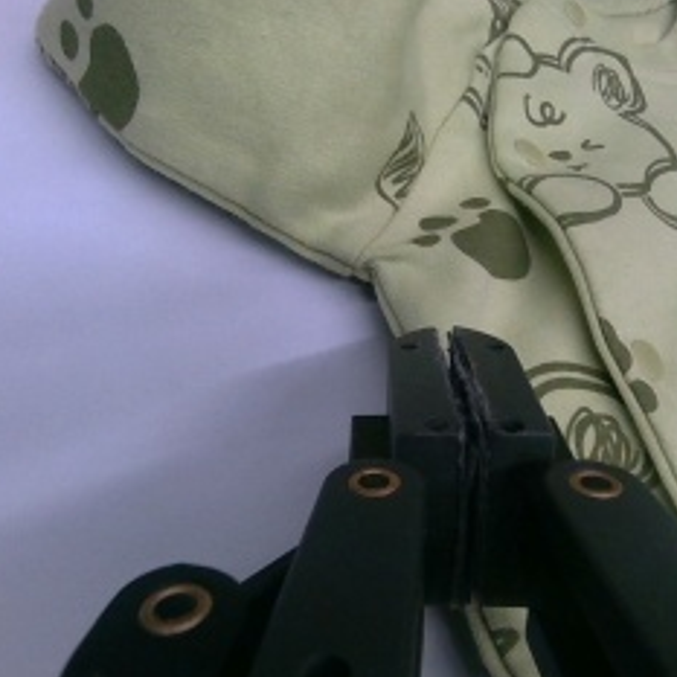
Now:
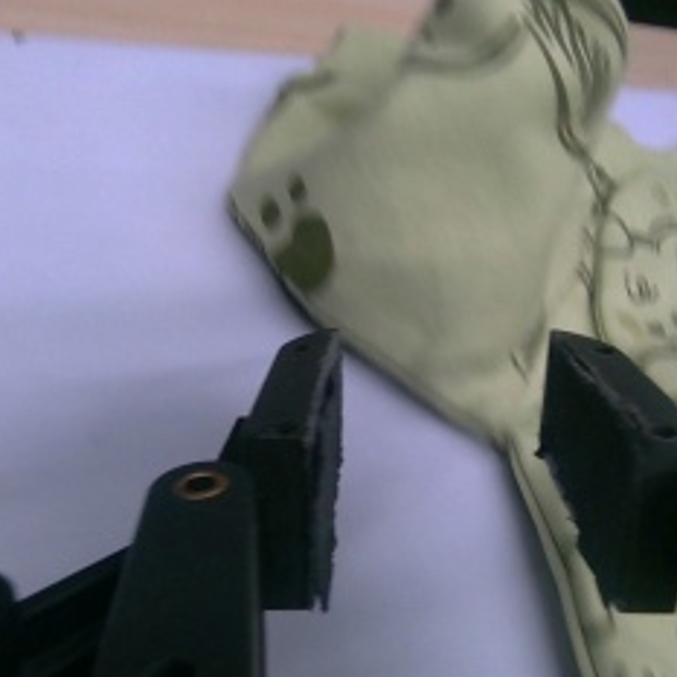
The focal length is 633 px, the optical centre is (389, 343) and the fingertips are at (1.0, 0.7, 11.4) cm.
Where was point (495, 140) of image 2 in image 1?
out of view
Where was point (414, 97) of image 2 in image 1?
out of view
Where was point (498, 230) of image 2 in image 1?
[330, 27]
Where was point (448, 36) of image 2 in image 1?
out of view
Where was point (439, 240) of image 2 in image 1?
[254, 44]
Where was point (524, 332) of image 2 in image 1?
[386, 155]
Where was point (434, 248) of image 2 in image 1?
[250, 53]
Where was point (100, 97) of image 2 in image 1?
out of view
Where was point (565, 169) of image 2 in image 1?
out of view
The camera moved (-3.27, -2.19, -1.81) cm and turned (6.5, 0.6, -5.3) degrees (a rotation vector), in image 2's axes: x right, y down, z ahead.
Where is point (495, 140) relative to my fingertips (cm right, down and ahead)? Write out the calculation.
Match in image 1: out of view, so can't triangulate
Depth by eye ≈ 13.7 cm
Right of the camera = (x - centre x) · depth / focal length = (495 - 389) · 13.7 / 633 = 2.3 cm
Down from the camera = (y - centre y) · depth / focal length = (140 - 343) · 13.7 / 633 = -4.4 cm
From the fingertips = (right, down, depth) - fingertips = (2.3, -4.4, 13.7) - (1.0, 0.7, 11.4) = (1.3, -5.1, 2.3) cm
Is that point where the fingertips would close? no
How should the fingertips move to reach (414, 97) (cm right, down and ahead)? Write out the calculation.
Match in image 1: out of view, so can't triangulate
Depth by eye ≈ 13.4 cm
Right of the camera = (x - centre x) · depth / focal length = (414 - 389) · 13.4 / 633 = 0.5 cm
Down from the camera = (y - centre y) · depth / focal length = (97 - 343) · 13.4 / 633 = -5.2 cm
From the fingertips = (right, down, depth) - fingertips = (0.5, -5.2, 13.4) - (1.0, 0.7, 11.4) = (-0.5, -5.9, 2.0) cm
Is that point where the fingertips would close? no
